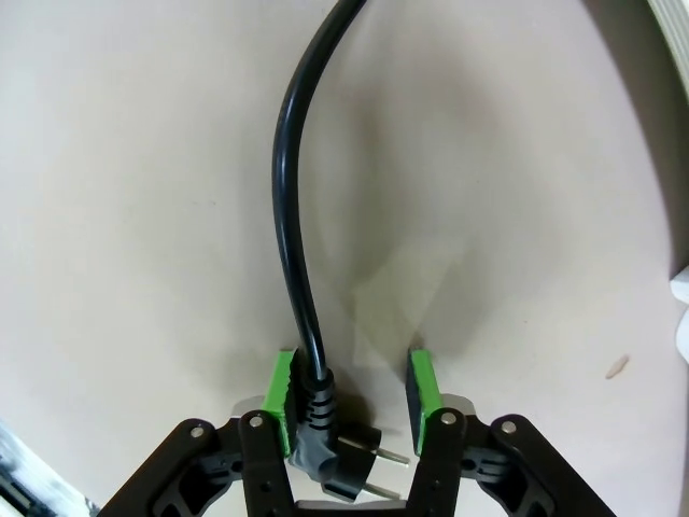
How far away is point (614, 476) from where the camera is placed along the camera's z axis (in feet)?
0.678

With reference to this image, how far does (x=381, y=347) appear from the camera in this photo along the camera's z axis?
0.504 ft

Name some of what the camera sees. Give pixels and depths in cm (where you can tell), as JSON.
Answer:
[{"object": "cable", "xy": [289, 217]}, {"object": "brown tabletop", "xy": [130, 162], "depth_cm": 12.3}]

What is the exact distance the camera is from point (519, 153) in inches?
4.81

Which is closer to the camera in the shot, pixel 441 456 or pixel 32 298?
pixel 441 456

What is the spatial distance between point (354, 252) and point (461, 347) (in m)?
0.061

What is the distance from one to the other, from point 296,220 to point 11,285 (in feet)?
0.513

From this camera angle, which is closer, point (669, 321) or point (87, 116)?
point (87, 116)

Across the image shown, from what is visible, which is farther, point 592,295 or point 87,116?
point 592,295

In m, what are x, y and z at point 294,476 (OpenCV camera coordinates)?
(-0.025, 0.105, 0.176)

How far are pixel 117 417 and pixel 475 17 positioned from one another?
9.45 inches

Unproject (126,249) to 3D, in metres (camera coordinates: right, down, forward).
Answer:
(-0.085, -0.007, 0.136)

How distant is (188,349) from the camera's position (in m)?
0.154

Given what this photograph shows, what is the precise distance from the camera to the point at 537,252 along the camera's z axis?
0.449ft

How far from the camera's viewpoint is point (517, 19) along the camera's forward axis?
10.3cm

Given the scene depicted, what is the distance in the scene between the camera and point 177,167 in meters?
0.124

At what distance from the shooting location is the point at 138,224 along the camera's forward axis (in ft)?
0.434

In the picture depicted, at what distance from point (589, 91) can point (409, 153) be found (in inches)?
2.88
